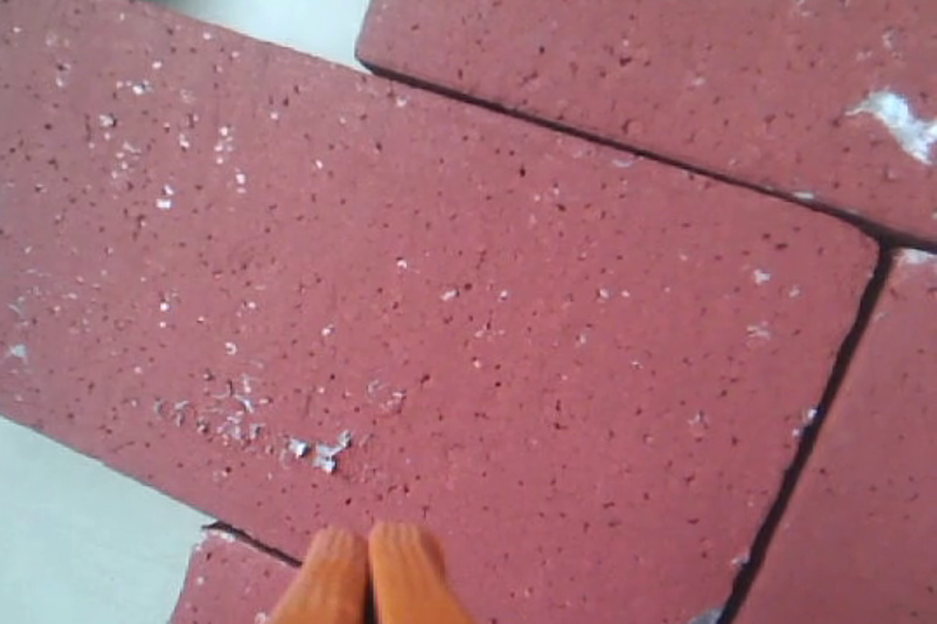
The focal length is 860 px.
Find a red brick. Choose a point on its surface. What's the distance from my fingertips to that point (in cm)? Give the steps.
Where the fingertips would meet: pixel (373, 590), depth ≈ 12.0 cm
Red brick: pixel (201, 251), depth ≈ 22.3 cm
Ahead = object depth - fingertip depth = 22.3 - 12.0 = 10.3 cm
Right of the fingertips ≈ -4.5 cm
Down from the fingertips ≈ -6.1 cm
Total distance = √(ahead² + right² + down²) = √(10.3² + (-4.5)² + (-6.1)²) = 12.8 cm
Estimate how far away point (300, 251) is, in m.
0.21
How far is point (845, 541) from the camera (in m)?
0.18
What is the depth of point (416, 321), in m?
0.21
